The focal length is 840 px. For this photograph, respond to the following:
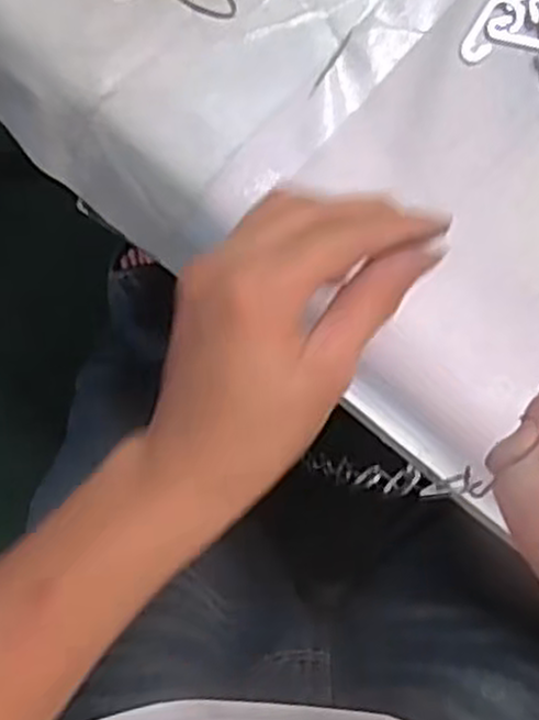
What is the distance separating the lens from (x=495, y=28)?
0.392 meters

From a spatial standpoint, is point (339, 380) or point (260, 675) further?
point (260, 675)

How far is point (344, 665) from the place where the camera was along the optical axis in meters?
0.413

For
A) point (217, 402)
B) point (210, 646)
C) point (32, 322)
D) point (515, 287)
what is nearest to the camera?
point (217, 402)

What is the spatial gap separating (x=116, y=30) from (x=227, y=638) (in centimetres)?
29.6

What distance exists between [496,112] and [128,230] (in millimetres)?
179

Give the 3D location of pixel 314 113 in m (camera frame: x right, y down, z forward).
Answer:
(0.020, -0.110, 0.383)

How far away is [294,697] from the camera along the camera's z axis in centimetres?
38.9

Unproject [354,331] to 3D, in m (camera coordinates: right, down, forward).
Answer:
(0.029, -0.009, 0.284)

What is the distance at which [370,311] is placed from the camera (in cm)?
28.5

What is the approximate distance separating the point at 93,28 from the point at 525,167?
20.2 cm

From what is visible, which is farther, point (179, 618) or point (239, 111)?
point (179, 618)

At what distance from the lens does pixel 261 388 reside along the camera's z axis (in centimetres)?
27.2

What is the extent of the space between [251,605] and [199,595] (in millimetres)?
30

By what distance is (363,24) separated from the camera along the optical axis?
387 millimetres

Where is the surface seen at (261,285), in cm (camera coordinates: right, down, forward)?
(-0.2, -2.3, 26.3)

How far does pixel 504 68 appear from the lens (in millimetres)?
390

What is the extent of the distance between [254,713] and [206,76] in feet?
0.941

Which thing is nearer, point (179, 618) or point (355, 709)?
point (355, 709)

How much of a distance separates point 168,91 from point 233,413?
17.9 centimetres

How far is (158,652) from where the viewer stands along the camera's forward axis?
40.8 centimetres

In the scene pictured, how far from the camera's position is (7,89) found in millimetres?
387

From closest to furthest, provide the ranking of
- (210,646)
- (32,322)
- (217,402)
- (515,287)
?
(217,402), (515,287), (210,646), (32,322)
